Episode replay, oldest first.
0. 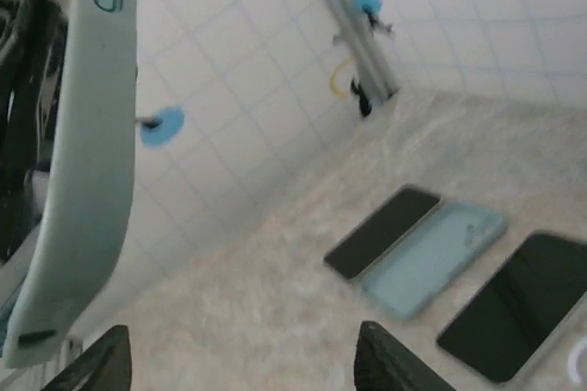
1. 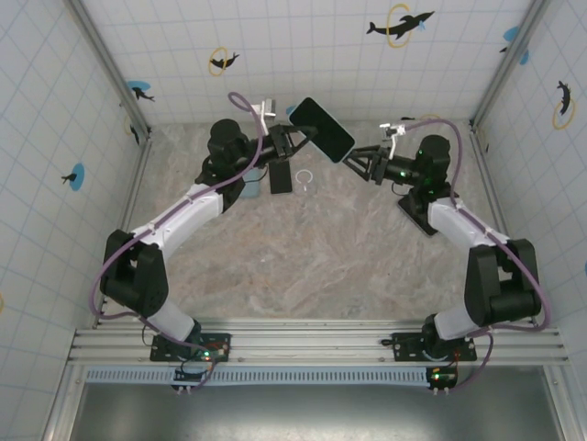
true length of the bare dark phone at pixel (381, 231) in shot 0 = 141 millimeters
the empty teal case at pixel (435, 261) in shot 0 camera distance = 466 millimeters
